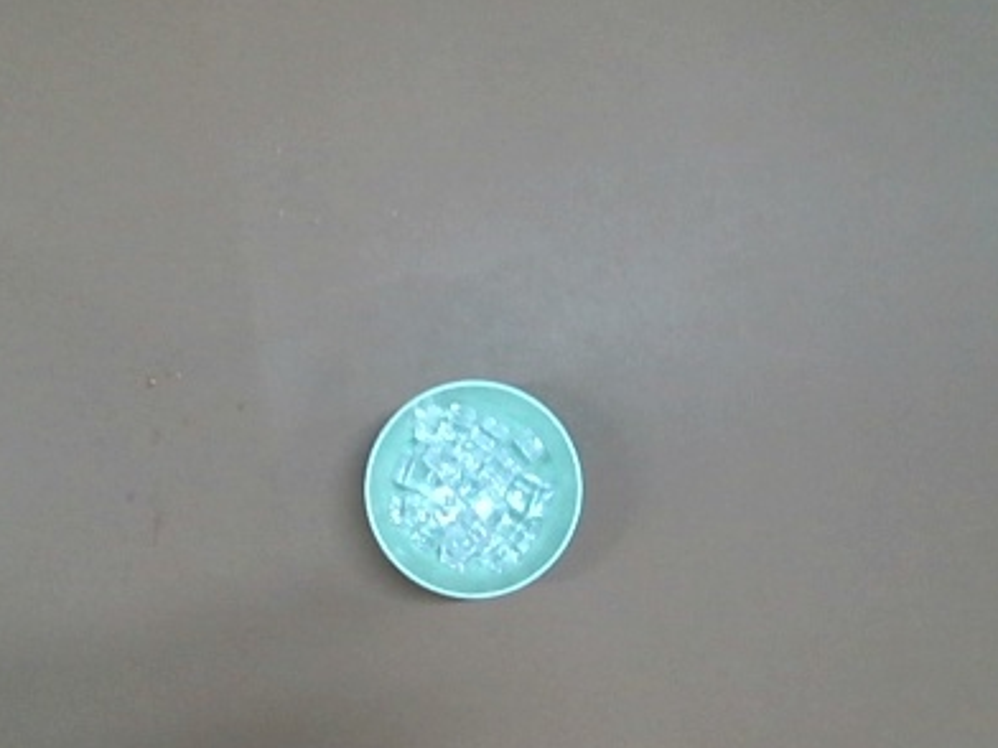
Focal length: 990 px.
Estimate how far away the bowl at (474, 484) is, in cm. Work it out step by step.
Real size: about 13.7 cm
Opposite edges: (473, 380), (473, 599)
Size in pixels = 599 - 380 = 219 px
Distance from the camera = focal length * real size / size in pixels = 990 * 13.7 / 219 = 61.9 cm
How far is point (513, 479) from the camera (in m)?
0.63
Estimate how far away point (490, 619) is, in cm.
65.7
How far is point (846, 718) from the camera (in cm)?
66.9
